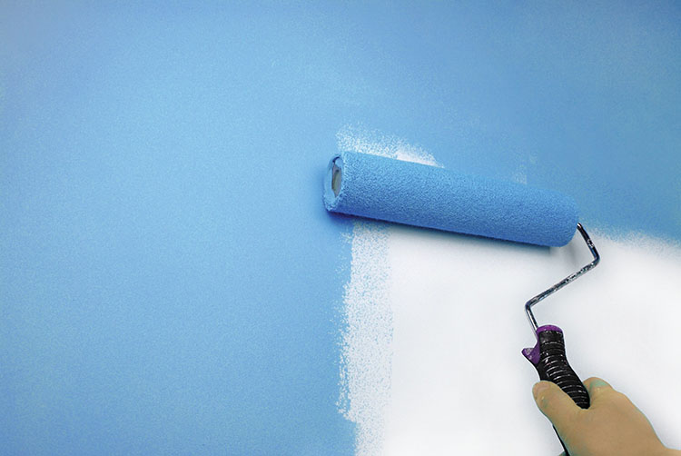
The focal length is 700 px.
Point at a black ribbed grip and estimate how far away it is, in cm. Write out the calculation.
Position in the image: (559, 367)
Edges: (539, 332), (583, 408)
Apparent size = sqrt((583 - 539)^2 + (408 - 332)^2) = 88 px
True size: about 7.2 cm
Depth = focal length * true size / apparent size = 700 * 7.2 / 88 = 57.3 cm
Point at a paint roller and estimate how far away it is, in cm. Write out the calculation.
Position in the image: (468, 217)
Edges: (342, 152), (587, 394)
Apparent size = sqrt((587 - 342)^2 + (394 - 152)^2) = 344 px
True size: about 31.2 cm
Depth = focal length * true size / apparent size = 700 * 31.2 / 344 = 63.5 cm
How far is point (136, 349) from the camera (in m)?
0.559
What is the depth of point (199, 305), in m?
0.583
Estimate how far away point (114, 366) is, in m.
0.552
